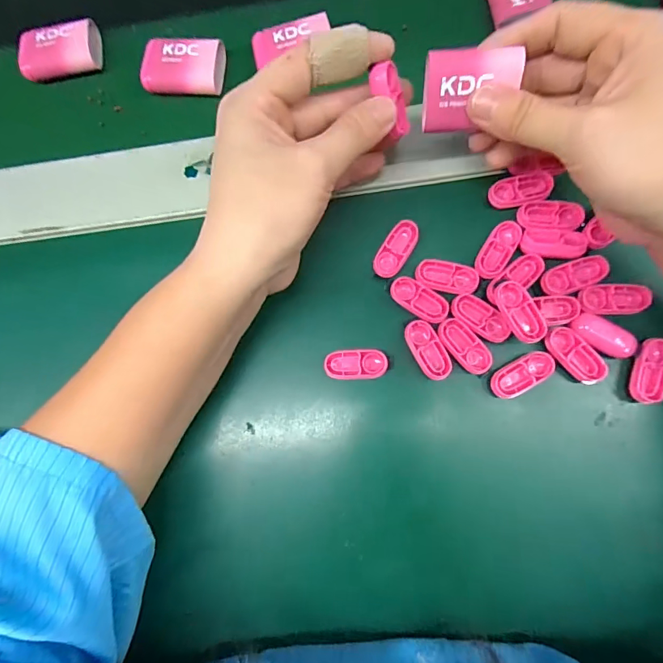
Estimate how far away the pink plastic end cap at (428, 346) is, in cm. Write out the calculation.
Edges: (411, 321), (444, 379)
Physical span ≈ 3.6 cm
Span in pixels = √((444 − 411)² + (379 − 321)²) = 67 px
Focal length ≈ 420 px
Depth = focal length × physical span ÷ span in pixels = 420 × 3.6 ÷ 67 = 22.6 cm
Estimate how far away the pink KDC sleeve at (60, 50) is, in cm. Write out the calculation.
Edges: (17, 59), (102, 42)
Physical span ≈ 5.7 cm
Span in pixels = √((102 − 17)² + (59 − 42)²) = 87 px
Depth = focal length × physical span ÷ span in pixels = 420 × 5.7 ÷ 87 = 27.5 cm
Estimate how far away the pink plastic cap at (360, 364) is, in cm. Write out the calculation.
Edges: (323, 365), (389, 363)
Physical span ≈ 3.6 cm
Span in pixels = √((389 − 323)² + (365 − 363)²) = 66 px
Depth = focal length × physical span ÷ span in pixels = 420 × 3.6 ÷ 66 = 22.9 cm
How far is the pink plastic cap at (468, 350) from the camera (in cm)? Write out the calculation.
Edges: (442, 322), (488, 371)
Physical span ≈ 3.6 cm
Span in pixels = √((488 − 442)² + (371 − 322)²) = 67 px
Depth = focal length × physical span ÷ span in pixels = 420 × 3.6 ÷ 67 = 22.6 cm
